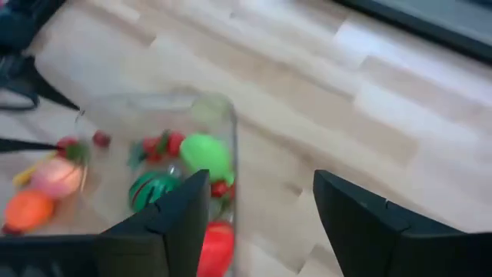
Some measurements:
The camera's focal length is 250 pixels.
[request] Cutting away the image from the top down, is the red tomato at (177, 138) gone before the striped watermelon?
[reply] Yes
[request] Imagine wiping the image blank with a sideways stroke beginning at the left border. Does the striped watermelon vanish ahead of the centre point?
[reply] Yes
